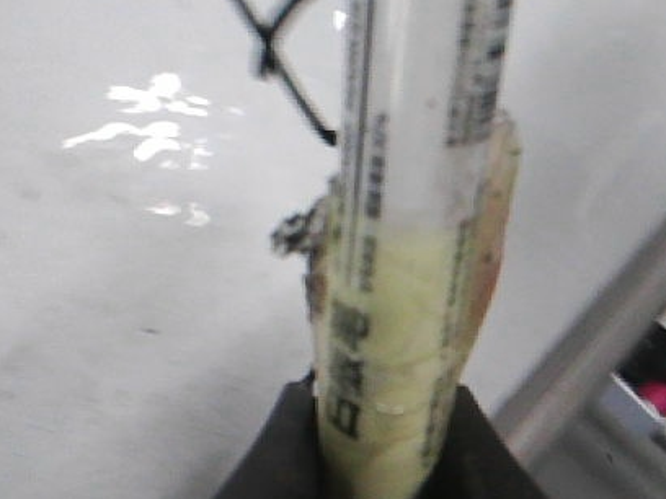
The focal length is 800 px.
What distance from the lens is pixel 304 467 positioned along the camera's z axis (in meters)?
0.090

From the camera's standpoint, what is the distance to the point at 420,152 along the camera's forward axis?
0.212ft

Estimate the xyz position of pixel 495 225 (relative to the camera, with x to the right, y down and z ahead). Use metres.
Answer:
(0.017, -0.002, 0.081)

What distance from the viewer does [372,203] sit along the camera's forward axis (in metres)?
0.069

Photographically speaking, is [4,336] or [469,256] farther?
[4,336]

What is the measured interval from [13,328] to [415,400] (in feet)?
0.272

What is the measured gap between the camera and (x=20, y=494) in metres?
0.142

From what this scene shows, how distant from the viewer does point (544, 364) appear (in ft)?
0.690

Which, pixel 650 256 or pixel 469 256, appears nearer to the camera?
pixel 469 256

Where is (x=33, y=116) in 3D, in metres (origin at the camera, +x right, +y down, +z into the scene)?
(-0.050, -0.022, 0.138)

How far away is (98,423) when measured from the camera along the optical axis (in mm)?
148

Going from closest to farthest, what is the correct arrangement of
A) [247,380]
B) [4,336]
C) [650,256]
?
[4,336], [247,380], [650,256]

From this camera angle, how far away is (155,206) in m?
0.150

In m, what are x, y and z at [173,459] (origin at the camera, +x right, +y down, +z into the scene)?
(-0.030, 0.039, 0.155)

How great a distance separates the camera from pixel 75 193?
143mm

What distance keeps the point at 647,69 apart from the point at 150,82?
0.151m

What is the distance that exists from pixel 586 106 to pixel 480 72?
0.549 ft

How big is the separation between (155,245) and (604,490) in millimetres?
1057

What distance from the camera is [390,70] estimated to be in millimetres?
61

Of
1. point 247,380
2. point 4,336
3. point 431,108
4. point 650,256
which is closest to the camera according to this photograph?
point 431,108

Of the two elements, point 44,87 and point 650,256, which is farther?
point 650,256

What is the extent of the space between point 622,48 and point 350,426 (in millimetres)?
175

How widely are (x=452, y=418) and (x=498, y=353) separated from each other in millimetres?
109
